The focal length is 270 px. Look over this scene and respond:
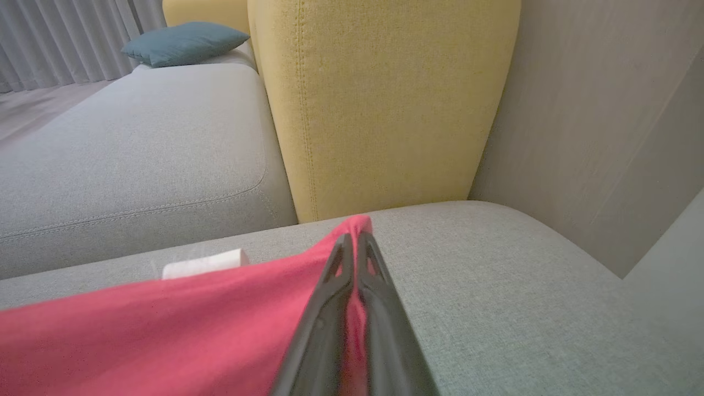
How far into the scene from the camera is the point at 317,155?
1.161ft

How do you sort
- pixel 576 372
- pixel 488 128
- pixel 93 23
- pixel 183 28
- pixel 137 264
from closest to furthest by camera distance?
pixel 576 372
pixel 137 264
pixel 488 128
pixel 183 28
pixel 93 23

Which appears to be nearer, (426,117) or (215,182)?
(426,117)

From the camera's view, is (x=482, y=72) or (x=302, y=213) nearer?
(x=482, y=72)

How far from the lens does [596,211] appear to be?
12.37 inches

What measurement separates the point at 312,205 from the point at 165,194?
212 millimetres

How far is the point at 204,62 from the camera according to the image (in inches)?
48.09

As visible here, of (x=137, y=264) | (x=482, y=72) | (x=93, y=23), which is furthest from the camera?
(x=93, y=23)

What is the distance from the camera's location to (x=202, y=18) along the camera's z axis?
2.017 metres

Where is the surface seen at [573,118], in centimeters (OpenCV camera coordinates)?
(26.5, -12.2, 31.6)

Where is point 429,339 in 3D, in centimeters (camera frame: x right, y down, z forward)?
(5.3, 8.1, 18.4)

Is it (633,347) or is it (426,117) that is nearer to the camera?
(633,347)

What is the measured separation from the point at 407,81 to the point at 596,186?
0.251m

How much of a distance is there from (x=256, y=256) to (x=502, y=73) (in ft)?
1.232

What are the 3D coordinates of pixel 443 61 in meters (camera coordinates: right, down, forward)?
(0.104, -0.183, 0.309)

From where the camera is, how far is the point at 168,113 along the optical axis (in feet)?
1.951

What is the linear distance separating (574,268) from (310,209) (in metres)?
0.330

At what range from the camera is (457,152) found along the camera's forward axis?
1.311ft

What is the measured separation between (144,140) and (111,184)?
0.127 meters

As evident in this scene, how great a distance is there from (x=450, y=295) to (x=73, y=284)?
32.6 centimetres

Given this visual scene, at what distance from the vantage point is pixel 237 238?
0.984 ft

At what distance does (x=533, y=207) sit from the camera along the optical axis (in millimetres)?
390

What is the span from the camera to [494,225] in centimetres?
30.6
